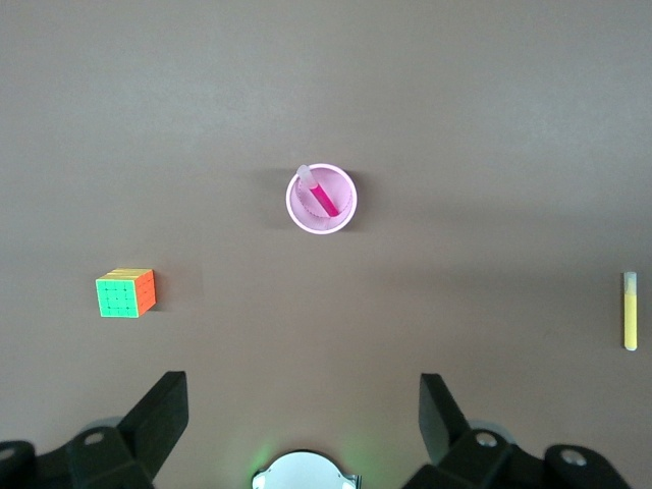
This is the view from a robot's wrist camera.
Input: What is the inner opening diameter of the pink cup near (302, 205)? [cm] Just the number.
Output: 8
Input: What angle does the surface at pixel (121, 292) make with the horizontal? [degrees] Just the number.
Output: 1
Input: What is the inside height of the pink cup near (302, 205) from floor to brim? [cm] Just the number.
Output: 9
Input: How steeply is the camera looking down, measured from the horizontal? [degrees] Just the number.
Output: 77
